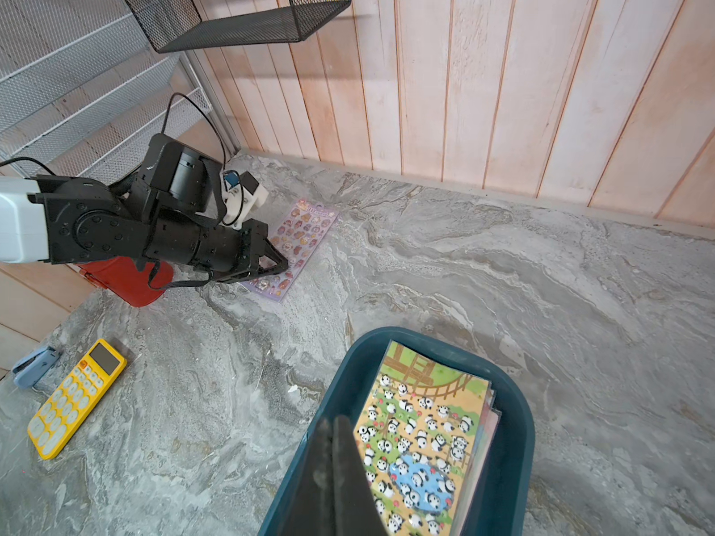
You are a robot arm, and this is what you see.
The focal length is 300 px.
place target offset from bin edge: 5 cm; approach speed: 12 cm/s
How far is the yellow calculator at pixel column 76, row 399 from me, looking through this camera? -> 0.410 m
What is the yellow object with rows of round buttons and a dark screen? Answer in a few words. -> A yellow calculator
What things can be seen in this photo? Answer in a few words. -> Robot arm, calculator, stapler, sticker sheets, bin, mesh shelves, red container
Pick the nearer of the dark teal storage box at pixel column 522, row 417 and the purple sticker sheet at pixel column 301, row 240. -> the dark teal storage box
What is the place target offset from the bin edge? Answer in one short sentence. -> The place target offset from the bin edge is 5 cm.
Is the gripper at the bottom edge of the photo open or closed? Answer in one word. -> Closed
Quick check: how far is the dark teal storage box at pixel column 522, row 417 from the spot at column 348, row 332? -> 0.209 m
